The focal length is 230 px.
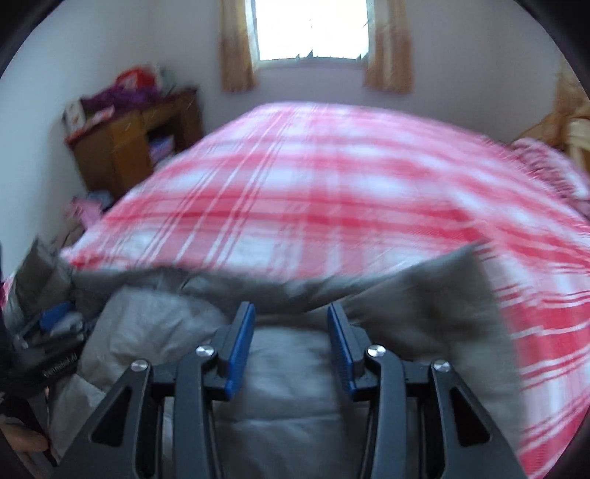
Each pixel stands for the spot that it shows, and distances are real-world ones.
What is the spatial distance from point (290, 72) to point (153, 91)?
110.3cm

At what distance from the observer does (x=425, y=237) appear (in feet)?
0.840

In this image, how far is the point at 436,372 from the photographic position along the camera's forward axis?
6.1 cm

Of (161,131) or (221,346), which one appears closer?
(221,346)

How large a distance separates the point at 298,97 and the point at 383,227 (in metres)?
1.847

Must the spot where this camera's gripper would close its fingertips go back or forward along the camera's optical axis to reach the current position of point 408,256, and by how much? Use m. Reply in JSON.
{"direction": "forward", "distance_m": 0.106}

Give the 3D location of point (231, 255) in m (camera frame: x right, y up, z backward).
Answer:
(-0.066, -0.006, -0.250)

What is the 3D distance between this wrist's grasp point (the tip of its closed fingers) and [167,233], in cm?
24.1

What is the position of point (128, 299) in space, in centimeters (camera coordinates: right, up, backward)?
(-14.6, -4.5, -16.3)

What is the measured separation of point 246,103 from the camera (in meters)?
1.709

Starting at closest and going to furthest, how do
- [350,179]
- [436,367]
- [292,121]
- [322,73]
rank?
[436,367] < [350,179] < [292,121] < [322,73]

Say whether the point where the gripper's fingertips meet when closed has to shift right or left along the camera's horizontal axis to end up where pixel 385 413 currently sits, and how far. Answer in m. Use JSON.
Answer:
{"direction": "right", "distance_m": 0.026}

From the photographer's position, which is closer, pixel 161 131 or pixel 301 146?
pixel 301 146

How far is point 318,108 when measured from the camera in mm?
998

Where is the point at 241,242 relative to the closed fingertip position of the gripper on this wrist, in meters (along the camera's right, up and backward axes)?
(-0.058, 0.045, -0.137)

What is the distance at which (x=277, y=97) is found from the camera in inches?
64.73

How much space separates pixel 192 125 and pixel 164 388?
7.151 ft

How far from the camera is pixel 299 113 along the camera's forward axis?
0.885 m

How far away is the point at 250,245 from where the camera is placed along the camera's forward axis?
0.261 meters

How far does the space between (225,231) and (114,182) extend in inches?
56.33

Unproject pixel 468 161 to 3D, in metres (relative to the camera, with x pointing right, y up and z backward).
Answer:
(0.539, 0.265, -0.485)

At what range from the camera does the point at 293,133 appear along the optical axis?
23.94 inches

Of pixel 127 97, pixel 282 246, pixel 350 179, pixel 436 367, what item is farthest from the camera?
pixel 127 97

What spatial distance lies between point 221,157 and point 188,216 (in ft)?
0.803

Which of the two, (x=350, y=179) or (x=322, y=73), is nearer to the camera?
(x=350, y=179)

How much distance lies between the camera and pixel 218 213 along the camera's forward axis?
1.034 feet

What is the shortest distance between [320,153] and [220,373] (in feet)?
1.615
